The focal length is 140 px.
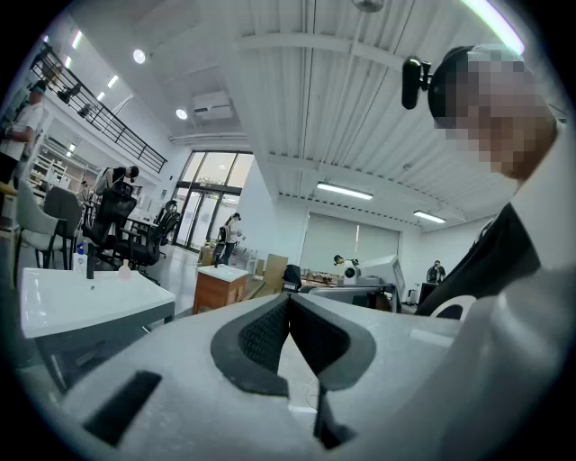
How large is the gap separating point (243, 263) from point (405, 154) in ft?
14.577

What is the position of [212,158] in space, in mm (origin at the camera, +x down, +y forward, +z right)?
(-3211, 5418, -3490)

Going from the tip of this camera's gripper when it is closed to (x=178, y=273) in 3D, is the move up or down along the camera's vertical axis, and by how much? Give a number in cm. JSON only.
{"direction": "down", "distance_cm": 83.0}

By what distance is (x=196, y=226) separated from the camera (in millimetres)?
4889

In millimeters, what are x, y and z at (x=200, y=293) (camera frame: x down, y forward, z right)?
(708, 1229, -947)

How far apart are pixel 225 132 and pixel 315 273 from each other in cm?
634.9

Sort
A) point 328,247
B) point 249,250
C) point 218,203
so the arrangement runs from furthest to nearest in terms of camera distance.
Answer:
point 218,203 → point 328,247 → point 249,250

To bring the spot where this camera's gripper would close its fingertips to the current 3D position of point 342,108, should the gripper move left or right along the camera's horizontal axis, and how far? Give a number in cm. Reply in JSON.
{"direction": "right", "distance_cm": 65.6}

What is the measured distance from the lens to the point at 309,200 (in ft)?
14.844

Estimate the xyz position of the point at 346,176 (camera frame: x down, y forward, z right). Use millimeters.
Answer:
(-960, 2380, 1110)

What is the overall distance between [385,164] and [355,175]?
0.585 m

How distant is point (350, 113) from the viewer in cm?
132.6

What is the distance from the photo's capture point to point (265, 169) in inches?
106.49

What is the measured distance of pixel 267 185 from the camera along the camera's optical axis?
3437 mm

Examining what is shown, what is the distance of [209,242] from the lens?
4.324 meters

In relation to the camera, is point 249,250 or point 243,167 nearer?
point 249,250

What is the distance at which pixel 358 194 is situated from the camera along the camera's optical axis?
2543 mm

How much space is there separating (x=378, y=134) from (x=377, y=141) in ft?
0.459

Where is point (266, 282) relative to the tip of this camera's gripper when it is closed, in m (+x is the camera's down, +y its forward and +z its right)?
(1.609, 3.805, -0.660)

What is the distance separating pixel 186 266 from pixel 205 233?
91.46 inches

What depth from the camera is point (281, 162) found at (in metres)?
2.491

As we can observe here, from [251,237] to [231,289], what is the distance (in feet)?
10.074

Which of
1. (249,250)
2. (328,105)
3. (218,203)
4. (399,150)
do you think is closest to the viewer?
(328,105)

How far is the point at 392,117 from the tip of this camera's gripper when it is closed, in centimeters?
215.8

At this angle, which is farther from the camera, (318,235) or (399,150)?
(318,235)

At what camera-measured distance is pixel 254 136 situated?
1822 mm

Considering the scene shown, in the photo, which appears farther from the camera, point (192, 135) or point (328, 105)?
point (192, 135)
